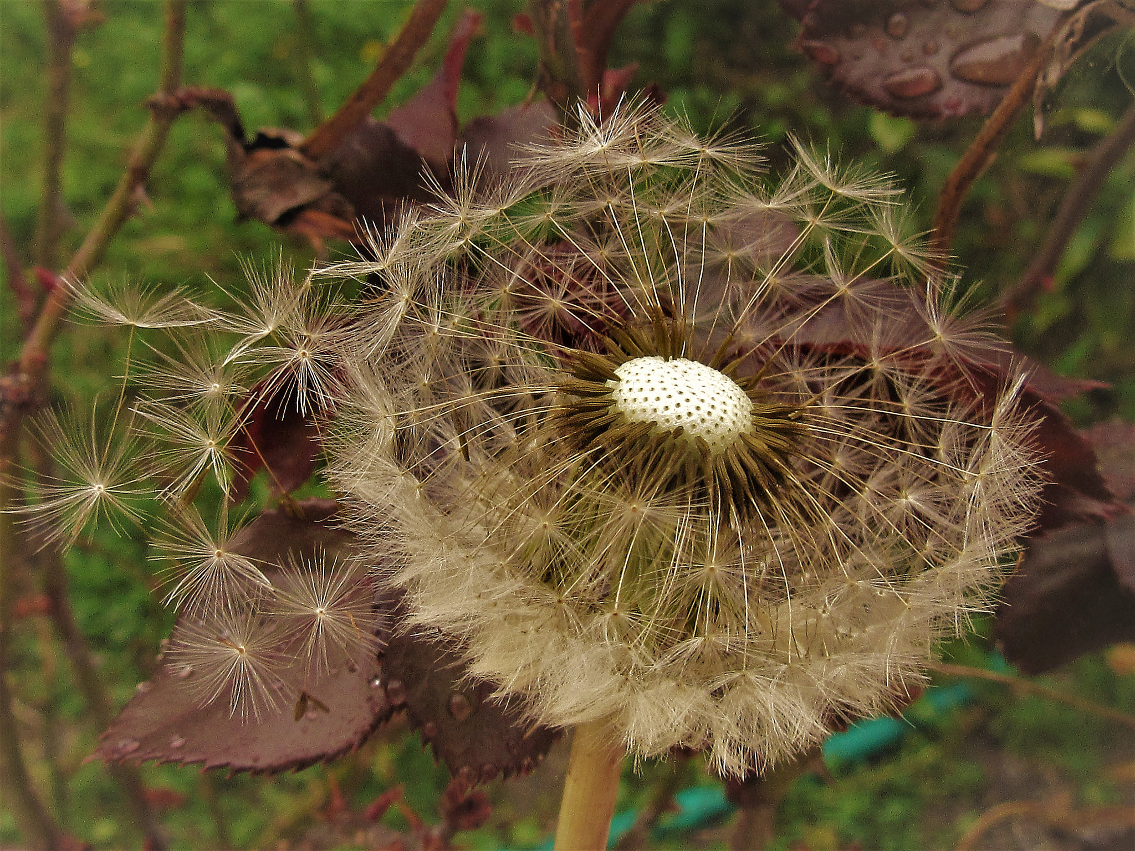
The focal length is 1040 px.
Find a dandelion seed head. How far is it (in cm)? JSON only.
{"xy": [681, 444], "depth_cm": 6.0}
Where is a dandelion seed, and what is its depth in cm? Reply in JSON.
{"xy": [139, 306], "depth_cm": 6.6}
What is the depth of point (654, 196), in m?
0.07
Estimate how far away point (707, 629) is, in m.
0.06
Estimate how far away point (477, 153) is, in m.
0.07
